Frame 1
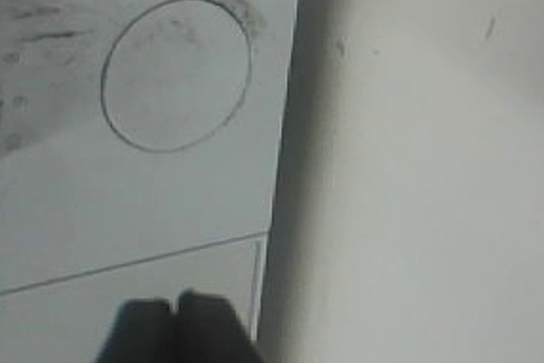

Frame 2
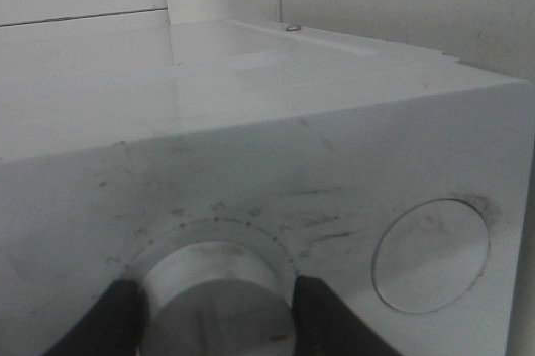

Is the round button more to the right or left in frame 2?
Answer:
right
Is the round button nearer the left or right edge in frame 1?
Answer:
left
